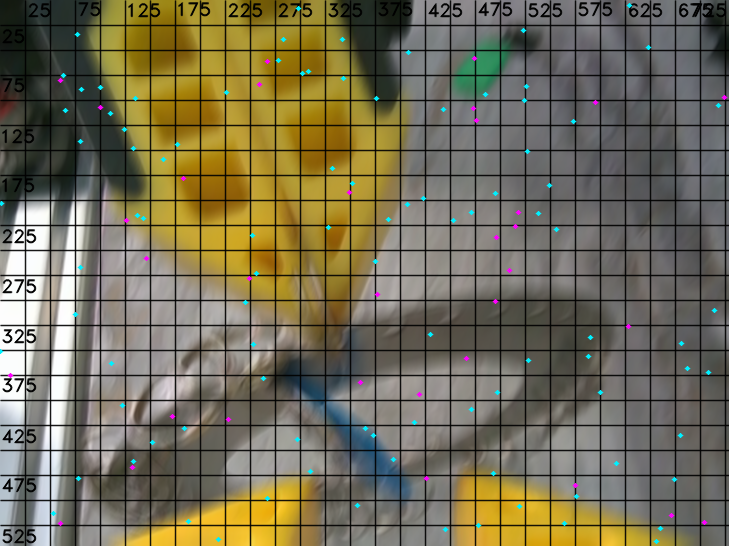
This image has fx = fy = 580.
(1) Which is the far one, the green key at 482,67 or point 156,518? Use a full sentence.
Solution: Checking the green key at 482,67 against point 156,518, the farther from the camera turns out to be the green key at 482,67.
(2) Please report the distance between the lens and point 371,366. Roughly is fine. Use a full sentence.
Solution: Point 371,366 is at a depth of 4 inches.
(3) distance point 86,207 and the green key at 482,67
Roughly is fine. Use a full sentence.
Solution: The distance from point 86,207 to the green key at 482,67 is 9 inches.
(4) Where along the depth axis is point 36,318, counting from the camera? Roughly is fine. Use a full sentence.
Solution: The z-distance from the camera to point 36,318 is 11 inches.
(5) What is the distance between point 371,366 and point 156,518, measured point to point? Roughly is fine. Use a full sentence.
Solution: Measured point to point, point 371,366 and point 156,518 are 3 inches apart.
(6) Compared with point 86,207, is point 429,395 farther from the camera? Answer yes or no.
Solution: No
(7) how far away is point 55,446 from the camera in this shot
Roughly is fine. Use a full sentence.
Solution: Seen from the camera, point 55,446 lies at a depth of 10 inches.
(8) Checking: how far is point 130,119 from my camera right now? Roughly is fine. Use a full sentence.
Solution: The image puts point 130,119 at a depth of 4 inches.
